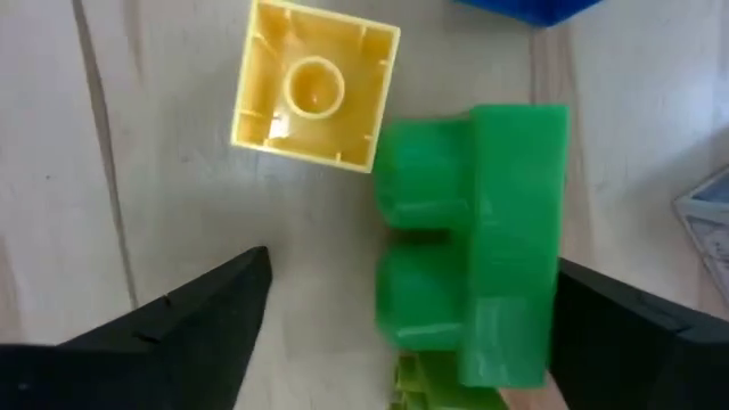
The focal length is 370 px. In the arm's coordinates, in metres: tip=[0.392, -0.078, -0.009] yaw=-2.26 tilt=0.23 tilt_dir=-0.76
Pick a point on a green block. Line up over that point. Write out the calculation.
Green block: at (484, 246)
Spot straight below the gripper: (398, 265)
Offset right in the image ≈ 0.014 m
Offset up in the image ≈ 0.013 m
Image right, in the arm's axes = (cos(yaw), sin(yaw)) = (cos(-2.26), sin(-2.26)) = (-0.636, -0.772)
Image up, in the arm's axes = (-sin(yaw), cos(yaw)) = (0.772, -0.636)
Move = offset right × image right + offset up × image up = 0.014 × (-0.636, -0.772) + 0.013 × (0.772, -0.636) = (0.001, -0.019) m
Goal = tip + move = (0.392, -0.078) + (0.001, -0.019) = (0.393, -0.097) m
Length of the move = √(0.001² + (-0.019)²) = 0.019 m
Lined up before moving (within 0.02 m)? 0.019 < 0.02, so yes
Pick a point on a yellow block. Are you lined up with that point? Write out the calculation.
Yellow block: at (313, 84)
Spot straight below the gripper: (398, 265)
Offset right in the image ≈ -0.022 m
Offset up in the image ≈ 0.048 m
Image right, in the arm's axes = (cos(yaw), sin(yaw)) = (cos(-2.26), sin(-2.26)) = (-0.636, -0.772)
Image up, in the arm's axes = (-sin(yaw), cos(yaw)) = (0.772, -0.636)
Move = offset right × image right + offset up × image up = -0.022 × (-0.636, -0.772) + 0.048 × (0.772, -0.636) = (0.051, -0.014) m
Goal = tip + move = (0.392, -0.078) + (0.051, -0.014) = (0.443, -0.092) m
Length of the move = √(0.051² + (-0.014)²) = 0.053 m
Lined up (within 0.02 m)? 0.053 ≥ 0.02, so no
